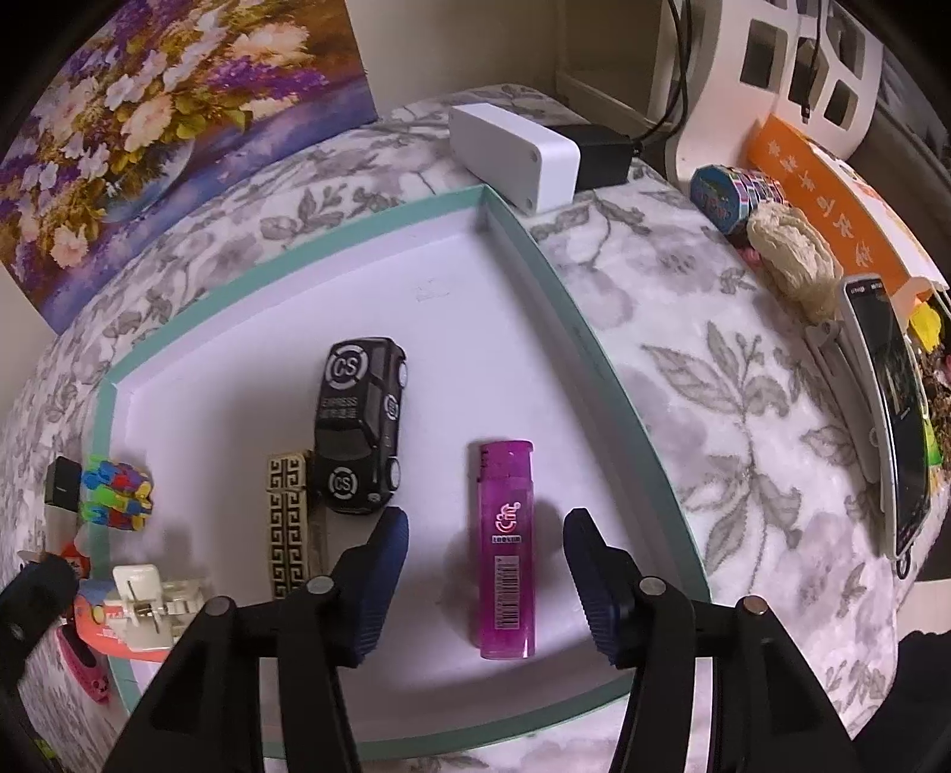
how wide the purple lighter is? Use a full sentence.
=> The span of the purple lighter from edge to edge is 0.7 in.
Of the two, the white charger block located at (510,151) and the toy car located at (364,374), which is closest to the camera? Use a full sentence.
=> Between the toy car located at (364,374) and the white charger block located at (510,151), the nearer to the camera turns out to be the toy car.
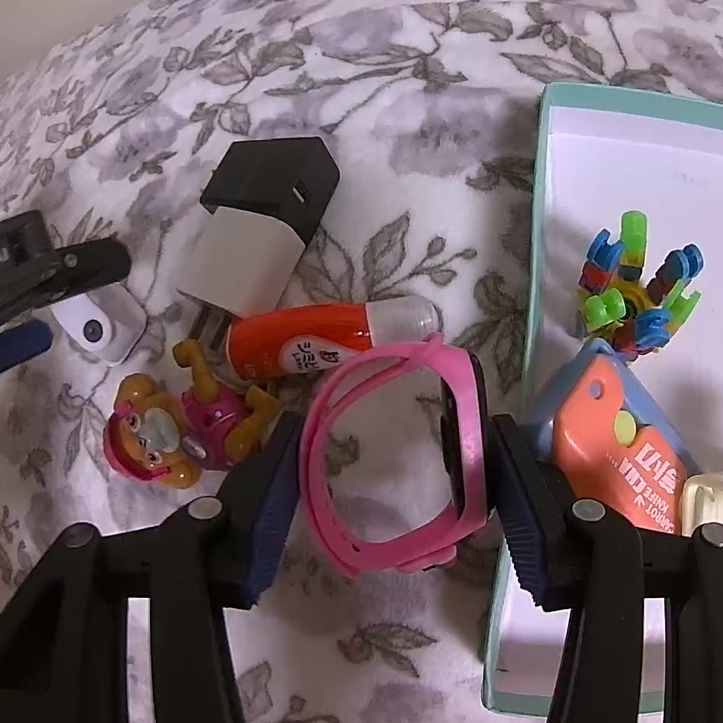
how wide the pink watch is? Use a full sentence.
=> The span of the pink watch from edge to edge is 1.8 in.
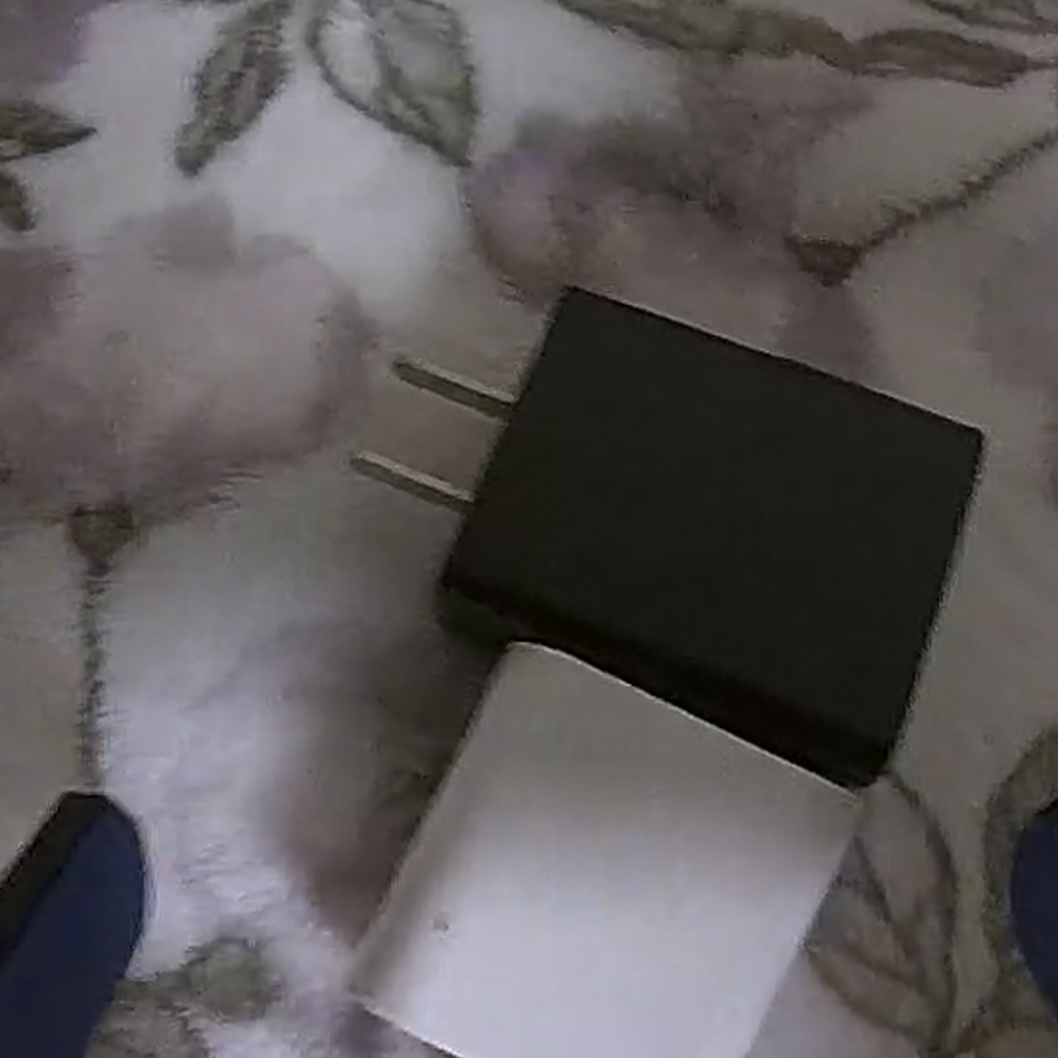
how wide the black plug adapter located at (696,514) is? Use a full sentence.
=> The span of the black plug adapter located at (696,514) from edge to edge is 1.9 in.
